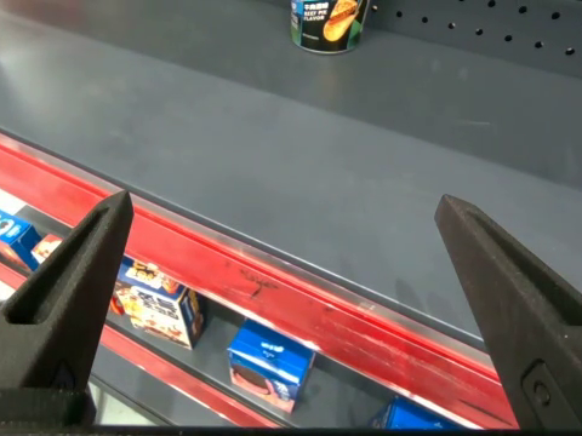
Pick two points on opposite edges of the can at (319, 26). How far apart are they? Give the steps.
Physical size: about 7.0 cm
Endpoints: (291, 26), (361, 26)
Apparent size = 361 - 291 = 70 px
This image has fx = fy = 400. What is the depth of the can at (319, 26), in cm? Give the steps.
Depth = focal length * physical size / apparent size = 400 * 7.0 / 70 = 40.0 cm
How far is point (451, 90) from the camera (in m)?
0.367
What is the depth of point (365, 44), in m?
0.408
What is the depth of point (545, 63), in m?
0.382
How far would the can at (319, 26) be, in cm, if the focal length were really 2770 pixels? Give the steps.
Depth = focal length * physical size / apparent size = 2770 * 7.0 / 70 = 277.0 cm
